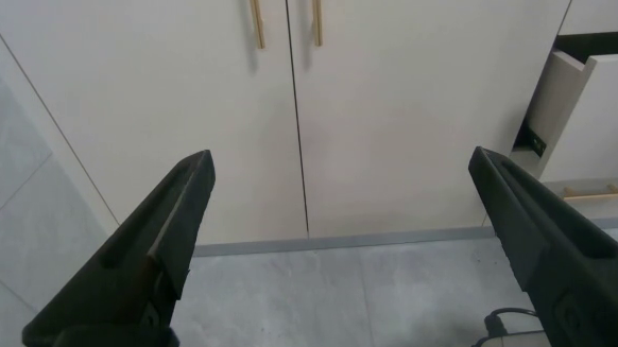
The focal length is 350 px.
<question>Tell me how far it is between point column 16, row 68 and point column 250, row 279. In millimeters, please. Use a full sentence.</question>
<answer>The direct distance between point column 16, row 68 and point column 250, row 279 works out to 613 mm.</answer>
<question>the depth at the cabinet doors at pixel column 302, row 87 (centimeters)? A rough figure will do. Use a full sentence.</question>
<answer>Along the camera's viewing axis, the cabinet doors at pixel column 302, row 87 is 57 cm out.</answer>
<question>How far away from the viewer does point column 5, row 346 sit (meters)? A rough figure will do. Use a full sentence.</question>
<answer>The estimated depth of point column 5, row 346 from the camera is 0.53 m.</answer>
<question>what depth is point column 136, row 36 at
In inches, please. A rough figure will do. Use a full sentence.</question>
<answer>Point column 136, row 36 sits 20 in from the camera.</answer>
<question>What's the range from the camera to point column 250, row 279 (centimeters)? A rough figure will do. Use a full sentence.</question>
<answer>The z-distance from the camera to point column 250, row 279 is 86 cm.</answer>
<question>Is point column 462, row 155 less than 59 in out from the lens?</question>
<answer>Yes.</answer>
